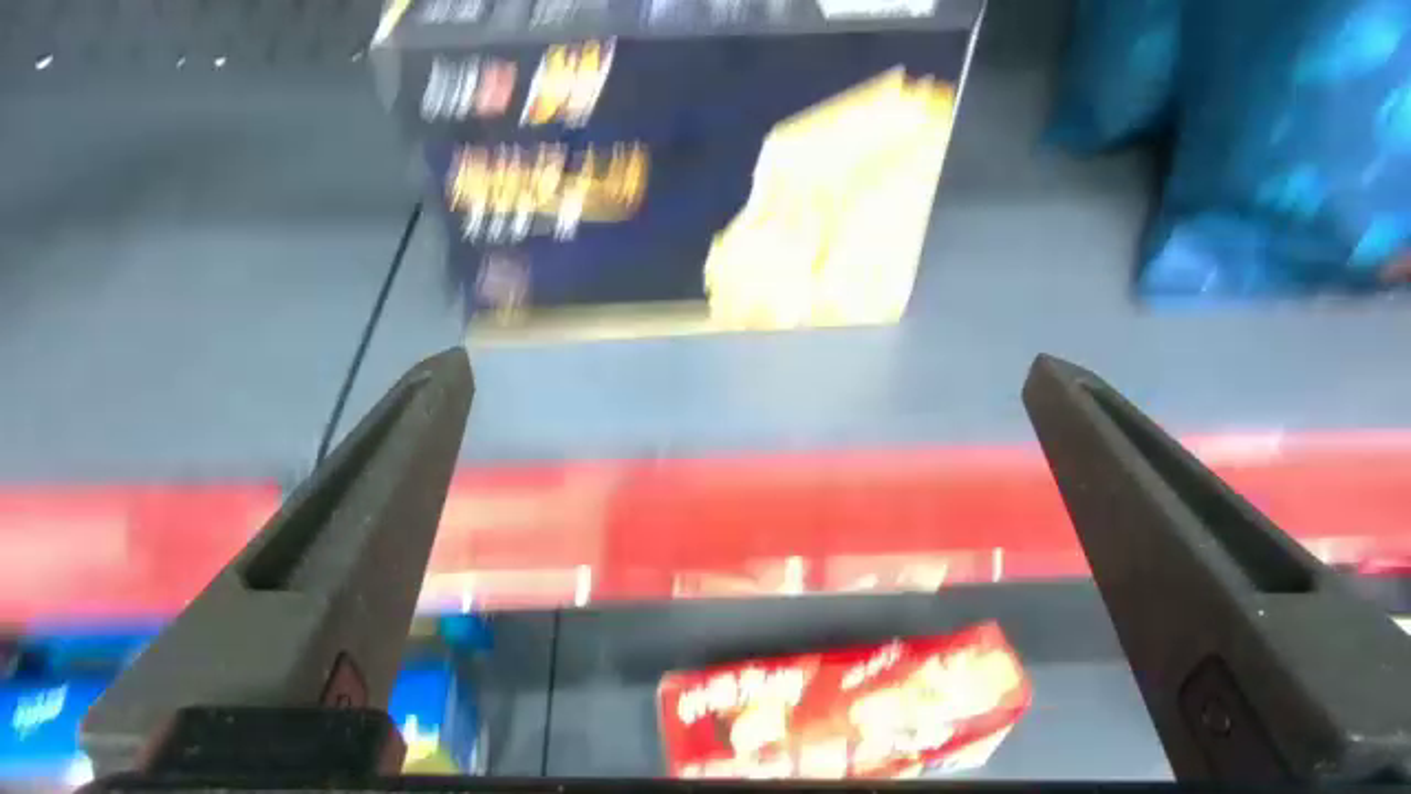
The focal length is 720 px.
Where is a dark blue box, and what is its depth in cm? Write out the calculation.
Location: (686, 188)
Endpoints: (431, 169), (942, 169)
Size in the image = 942 - 431 = 511 px
Actual size ≈ 15.2 cm
Distance from the camera = focal length * actual size / size in the image = 720 * 15.2 / 511 = 21.4 cm
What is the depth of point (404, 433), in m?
0.10
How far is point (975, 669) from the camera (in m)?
0.47
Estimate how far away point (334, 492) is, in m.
0.09
